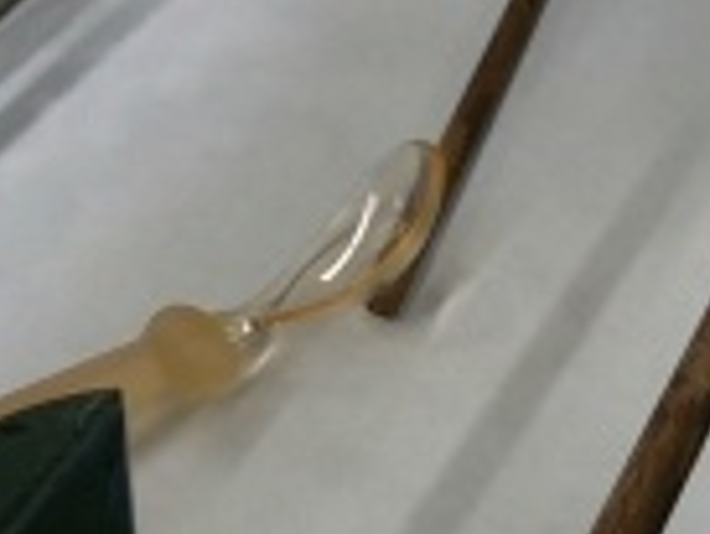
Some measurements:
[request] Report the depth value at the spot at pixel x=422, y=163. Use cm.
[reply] 22.4 cm
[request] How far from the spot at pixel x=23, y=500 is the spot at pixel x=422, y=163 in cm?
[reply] 15.4 cm
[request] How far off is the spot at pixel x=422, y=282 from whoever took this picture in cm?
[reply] 21.0 cm
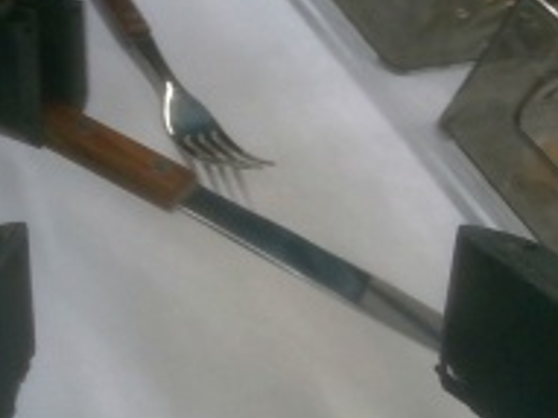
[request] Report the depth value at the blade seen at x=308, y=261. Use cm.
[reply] 19.1 cm
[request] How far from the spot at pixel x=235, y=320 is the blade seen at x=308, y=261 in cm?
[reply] 4.5 cm
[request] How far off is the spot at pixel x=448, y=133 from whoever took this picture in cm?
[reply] 32.5 cm
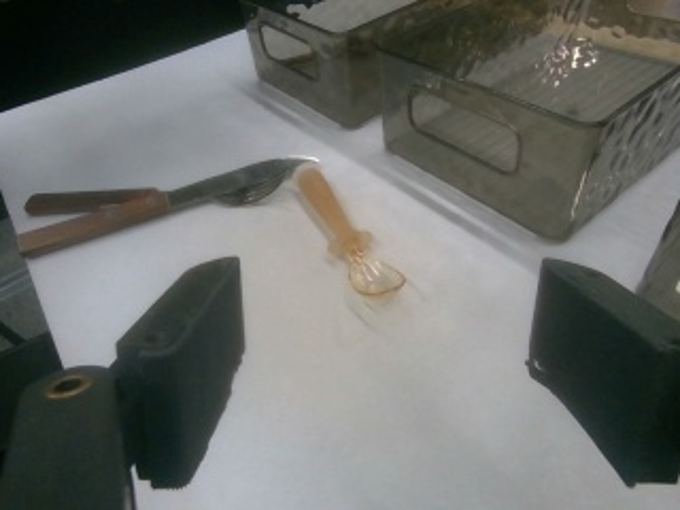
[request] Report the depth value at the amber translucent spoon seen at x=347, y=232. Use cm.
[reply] 27.6 cm
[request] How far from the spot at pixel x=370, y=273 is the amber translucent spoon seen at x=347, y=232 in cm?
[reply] 3.1 cm
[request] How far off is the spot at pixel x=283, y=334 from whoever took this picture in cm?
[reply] 23.8 cm
